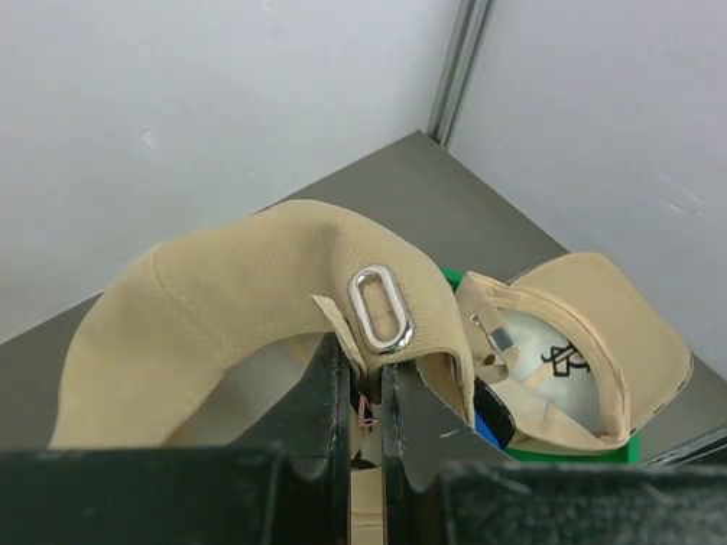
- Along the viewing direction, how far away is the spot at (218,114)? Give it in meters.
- 0.556 meters.
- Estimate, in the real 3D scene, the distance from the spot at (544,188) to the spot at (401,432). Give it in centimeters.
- 72.7 centimeters.
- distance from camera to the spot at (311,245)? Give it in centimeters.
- 14.1 centimeters.
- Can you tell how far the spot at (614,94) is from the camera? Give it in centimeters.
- 62.3 centimeters.
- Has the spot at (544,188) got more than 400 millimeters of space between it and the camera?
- Yes.
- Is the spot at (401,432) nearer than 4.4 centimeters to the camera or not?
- No.
